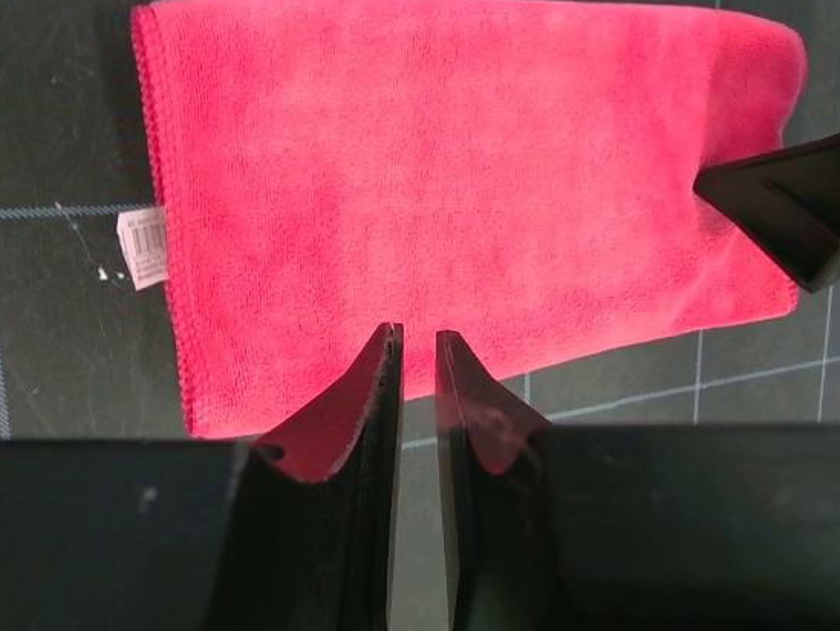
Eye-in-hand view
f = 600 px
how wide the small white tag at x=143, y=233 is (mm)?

13 mm

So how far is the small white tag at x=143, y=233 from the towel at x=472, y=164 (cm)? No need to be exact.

12 cm

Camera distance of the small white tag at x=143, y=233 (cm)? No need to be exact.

19 cm

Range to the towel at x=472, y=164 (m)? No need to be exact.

0.24 m

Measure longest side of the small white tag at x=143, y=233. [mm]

24 mm

